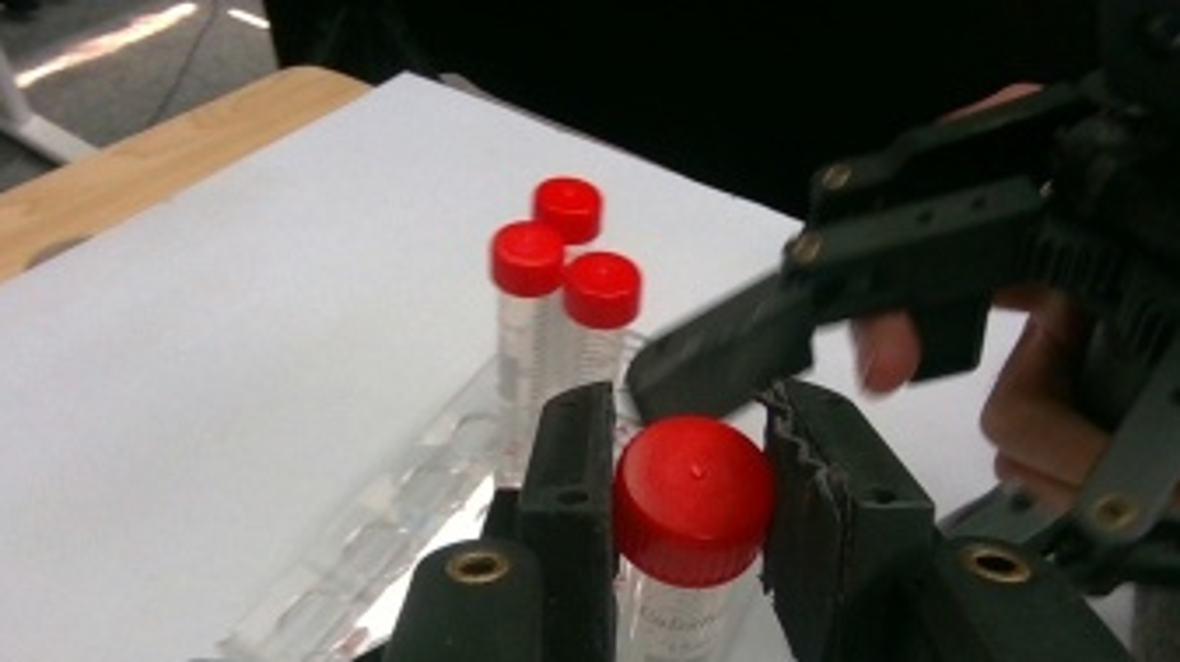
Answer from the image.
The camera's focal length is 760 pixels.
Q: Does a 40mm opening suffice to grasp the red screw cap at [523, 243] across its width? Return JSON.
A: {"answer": true}
